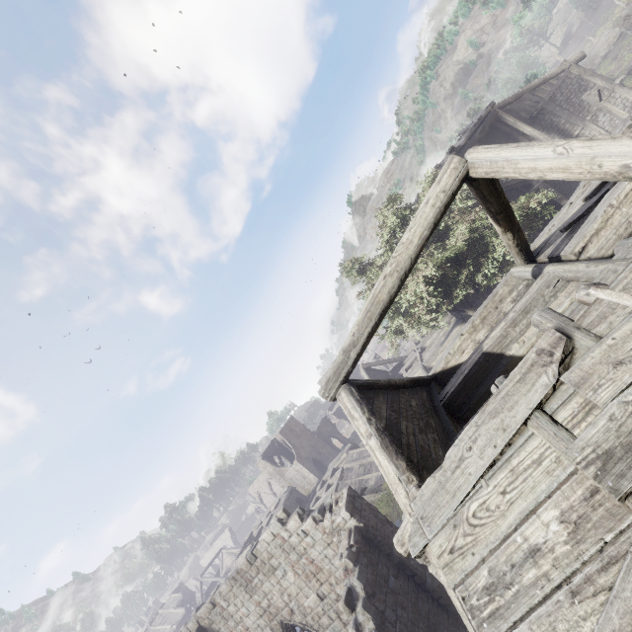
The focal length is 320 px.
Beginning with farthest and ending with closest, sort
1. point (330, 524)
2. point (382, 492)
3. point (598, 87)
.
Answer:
1. point (382, 492)
2. point (598, 87)
3. point (330, 524)

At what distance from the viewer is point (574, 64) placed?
803 inches

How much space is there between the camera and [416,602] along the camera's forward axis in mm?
10406

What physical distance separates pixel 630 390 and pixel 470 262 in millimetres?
14658

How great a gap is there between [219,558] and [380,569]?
6974 cm

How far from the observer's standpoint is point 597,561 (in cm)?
243

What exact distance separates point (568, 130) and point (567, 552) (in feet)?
90.8

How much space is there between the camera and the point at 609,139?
11.0ft

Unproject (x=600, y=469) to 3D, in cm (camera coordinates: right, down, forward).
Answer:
(221, 119, 245)

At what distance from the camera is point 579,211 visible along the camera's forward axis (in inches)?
296

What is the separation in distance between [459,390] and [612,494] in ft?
18.8

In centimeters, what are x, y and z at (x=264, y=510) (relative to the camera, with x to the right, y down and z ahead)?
(-884, 3308, 5388)

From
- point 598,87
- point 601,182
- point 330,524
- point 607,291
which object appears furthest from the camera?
point 598,87

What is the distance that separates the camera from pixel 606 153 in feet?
10.9

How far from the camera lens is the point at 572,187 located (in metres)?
21.5

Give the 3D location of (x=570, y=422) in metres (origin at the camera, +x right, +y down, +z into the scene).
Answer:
(2.37, 0.99, 2.95)

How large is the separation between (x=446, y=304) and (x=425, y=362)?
8398 millimetres

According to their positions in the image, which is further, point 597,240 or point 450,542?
point 597,240

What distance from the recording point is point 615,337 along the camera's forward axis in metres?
2.85

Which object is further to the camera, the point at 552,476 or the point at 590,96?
the point at 590,96

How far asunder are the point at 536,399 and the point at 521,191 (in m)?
24.8

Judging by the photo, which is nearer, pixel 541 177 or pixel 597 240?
pixel 541 177

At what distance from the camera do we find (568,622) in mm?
2426
